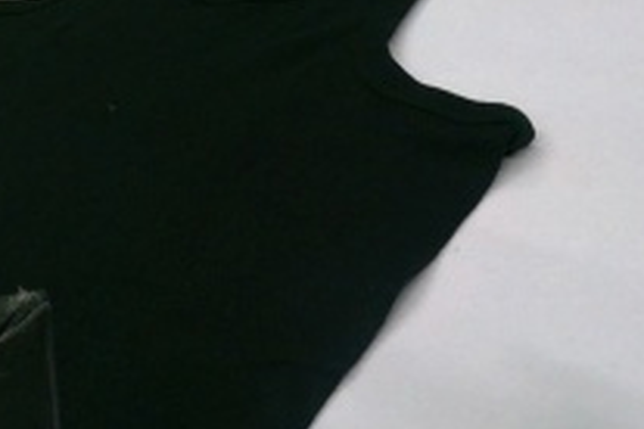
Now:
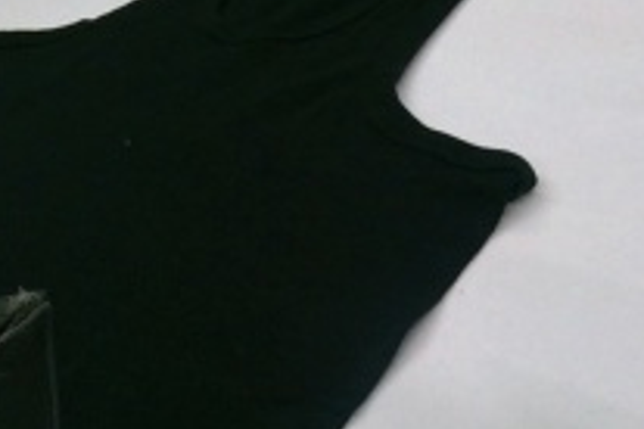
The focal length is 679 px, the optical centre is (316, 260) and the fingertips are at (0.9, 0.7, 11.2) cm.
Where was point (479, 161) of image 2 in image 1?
[475, 115]
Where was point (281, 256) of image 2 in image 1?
[271, 217]
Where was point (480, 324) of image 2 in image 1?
[476, 281]
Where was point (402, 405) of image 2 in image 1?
[397, 364]
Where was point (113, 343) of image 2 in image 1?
[99, 311]
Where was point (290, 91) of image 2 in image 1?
[279, 51]
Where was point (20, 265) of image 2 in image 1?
[4, 236]
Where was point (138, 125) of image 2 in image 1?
[123, 90]
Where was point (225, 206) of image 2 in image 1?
[213, 169]
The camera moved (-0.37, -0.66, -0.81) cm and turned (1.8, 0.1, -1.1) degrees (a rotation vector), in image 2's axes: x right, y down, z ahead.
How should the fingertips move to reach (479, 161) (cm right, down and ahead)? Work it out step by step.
Match in image 1: (475, 115)
Lens distortion: small
Corrected for the turn = (475, 115) rotated by (-1.8, -0.1, 1.1) degrees = (475, 140)
Parallax in y = 140 - 161 = -21 px
Pixels from centre = 140 - 260 = -120 px
Depth = (focal length * move down - pixels from centre * move ahead) / parallax = (679 * (-0.66) - (-120) * (-0.81)) / (-21) = (-448.14 - 97.2) / (-21) = -545.34 / (-21) = 26.0 cm
Right of the camera = (x - centre x) * depth / focal length = (479 - 316) * 26.0 / 679 = 6.2 cm
Down from the camera = (y - centre y) * depth / focal length = (161 - 260) * 26.0 / 679 = -3.8 cm
Offset = (right, down, depth) - fingertips = (6.2, -3.8, 26.0) - (0.9, 0.7, 11.2) = (5.3, -4.5, 14.8) cm
Would closing now pinch that exact spot? no
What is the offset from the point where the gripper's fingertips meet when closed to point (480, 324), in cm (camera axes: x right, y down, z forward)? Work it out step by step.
Match in image 1: (476, 281)
Lens distortion: small
Corrected for the turn = (476, 281) rotated by (-1.8, -0.1, 1.1) degrees = (474, 305)
Parallax in y = 305 - 324 = -19 px
Pixels from centre = 305 - 260 = 45 px
Depth = (focal length * move down - pixels from centre * move ahead) / parallax = (679 * (-0.66) - 45 * (-0.81)) / (-19) = (-448.14 - (-36.45)) / (-19) = -411.69 / (-19) = 21.7 cm
Right of the camera = (x - centre x) * depth / focal length = (480 - 316) * 21.7 / 679 = 5.2 cm
Down from the camera = (y - centre y) * depth / focal length = (324 - 260) * 21.7 / 679 = 2.0 cm
Offset = (right, down, depth) - fingertips = (5.2, 2.0, 21.7) - (0.9, 0.7, 11.2) = (4.3, 1.3, 10.5) cm
Would closing now pinch that exact spot? no
